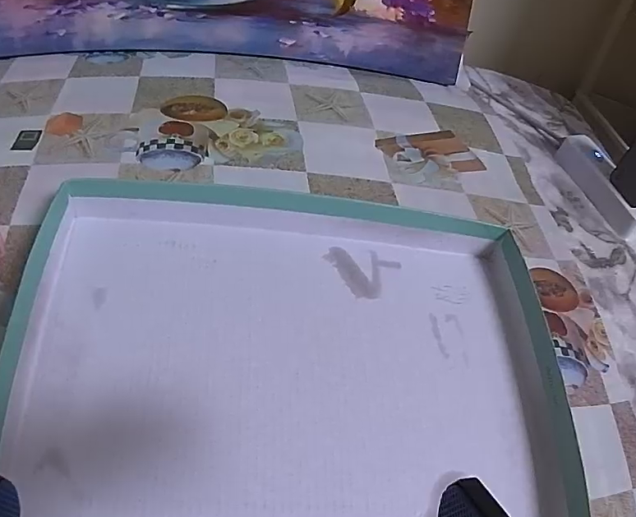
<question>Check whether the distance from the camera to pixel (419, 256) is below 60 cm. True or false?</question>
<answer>true</answer>
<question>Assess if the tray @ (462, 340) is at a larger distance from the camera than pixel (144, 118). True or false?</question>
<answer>false</answer>
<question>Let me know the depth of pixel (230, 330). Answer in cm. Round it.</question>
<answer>approx. 27 cm</answer>
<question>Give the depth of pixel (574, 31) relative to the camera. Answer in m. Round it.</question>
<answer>approx. 0.58 m</answer>
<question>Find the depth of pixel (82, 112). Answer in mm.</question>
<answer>approx. 368 mm</answer>
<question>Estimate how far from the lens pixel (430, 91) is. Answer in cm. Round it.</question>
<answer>approx. 50 cm</answer>
